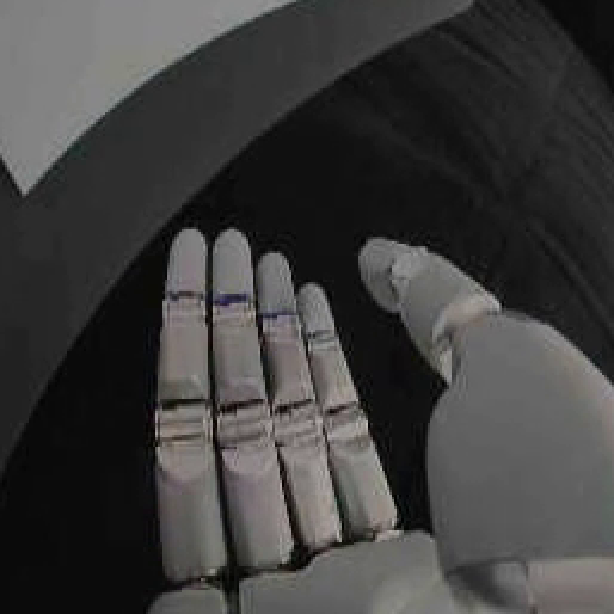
Between point (443, 125) and point (579, 72), the nearer to the camera turns out to be point (443, 125).
From where the picture was taken, point (223, 96) is about 239 millimeters away.
Measured from the camera, point (400, 17) is 383 millimeters away.
Point (409, 168) has a depth from the camera of 748 millimeters.
The z-distance from the camera to point (452, 106) is 879 millimeters.
In camera coordinates, point (608, 163) has a depth of 1098 millimeters.
